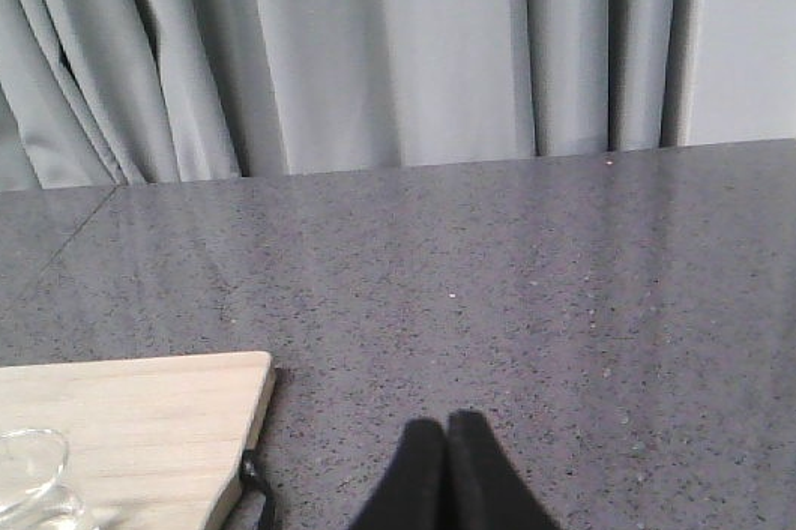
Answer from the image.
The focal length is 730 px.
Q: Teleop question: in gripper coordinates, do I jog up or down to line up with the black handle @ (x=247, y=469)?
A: down
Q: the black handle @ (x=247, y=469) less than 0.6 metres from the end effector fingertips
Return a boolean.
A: true
